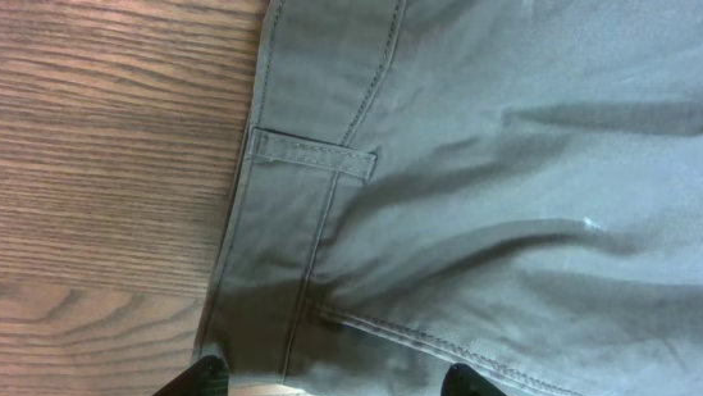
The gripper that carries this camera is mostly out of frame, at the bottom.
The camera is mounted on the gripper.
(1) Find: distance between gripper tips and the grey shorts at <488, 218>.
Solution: Distance is 4.9 inches.
